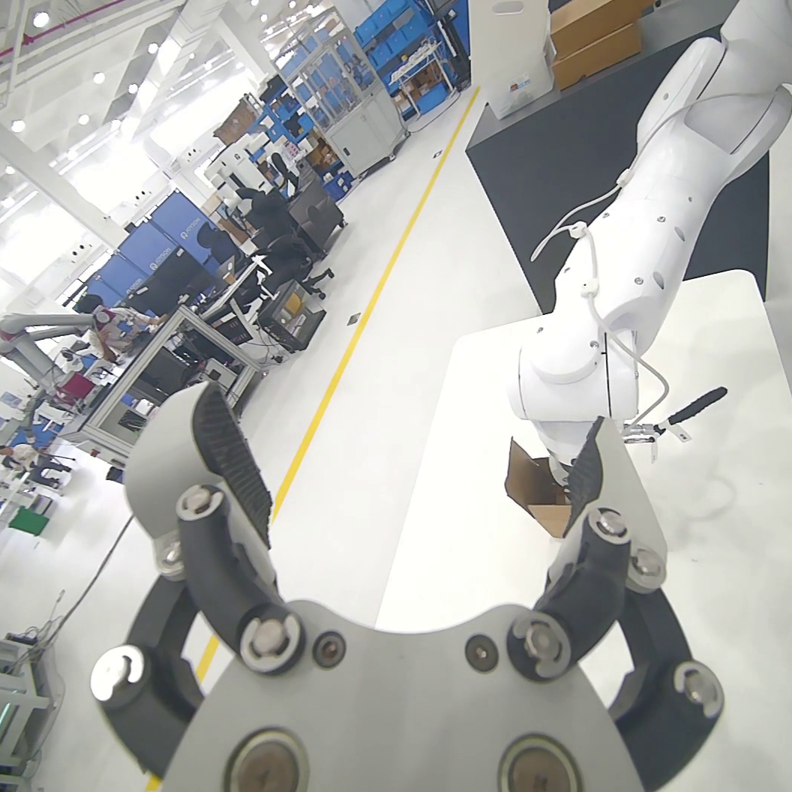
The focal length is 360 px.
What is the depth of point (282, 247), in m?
3.593
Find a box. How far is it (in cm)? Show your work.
Pixel: (624, 42)
Endpoints: (555, 75), (639, 34)
Size in the image = √((639 - 555)² + (75 - 34)²) = 93 px
Physical size ≈ 21.0 cm
Distance = focal length × physical size / size in the image = 360 × 21.0 / 93 = 81.3 cm
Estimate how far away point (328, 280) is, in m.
3.842
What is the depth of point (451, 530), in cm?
64.5
